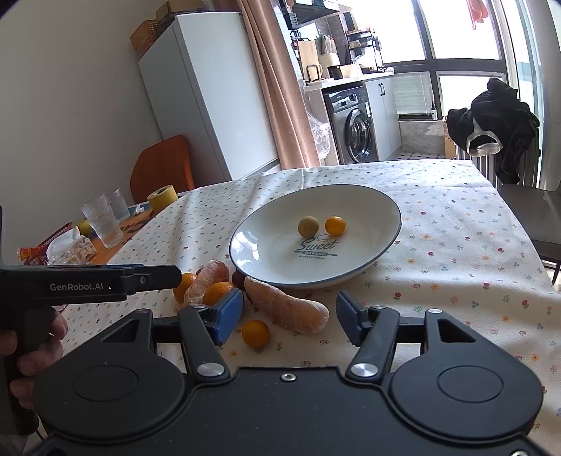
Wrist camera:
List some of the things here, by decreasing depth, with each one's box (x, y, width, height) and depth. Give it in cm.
washing machine: [324, 84, 55, 81]; 170.1 cm
wooden cutting board: [297, 40, 25, 42]; 144.8 cm
orange chair: [130, 135, 65, 68]; 117.7 cm
white refrigerator: [139, 12, 141, 175]; 92.2 cm
clear drinking glass: [107, 188, 23, 35]; 67.3 cm
yellow tape roll: [148, 185, 30, 29]; 61.9 cm
clear drinking glass: [82, 195, 41, 54]; 50.9 cm
white plate: [230, 185, 172, 103]; 34.0 cm
brown round fruit: [298, 216, 21, 22]; 33.4 cm
small orange fruit: [325, 216, 21, 20]; 31.9 cm
peeled citrus segment: [183, 260, 46, 47]; 28.7 cm
small orange fruit: [173, 273, 24, 31]; 27.9 cm
small orange fruit: [202, 282, 32, 24]; 24.4 cm
small orange fruit: [241, 320, 29, 29]; 21.2 cm
peeled citrus segment: [245, 277, 84, 56]; 21.2 cm

